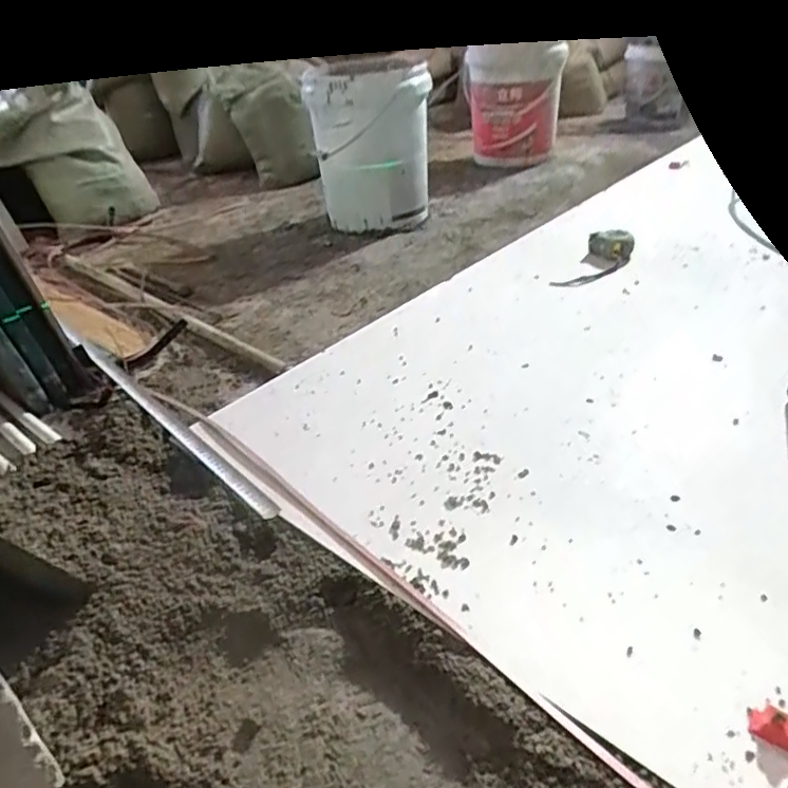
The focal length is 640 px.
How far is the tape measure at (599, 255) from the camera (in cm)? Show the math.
Opposite edges: (550, 285), (632, 235)
Real span: about 18.8 cm
Apparent span = sqrt((632 - 550)^2 + (285 - 235)^2) = 96 px
Distance = focal length * real span / apparent span = 640 * 18.8 / 96 = 125.3 cm
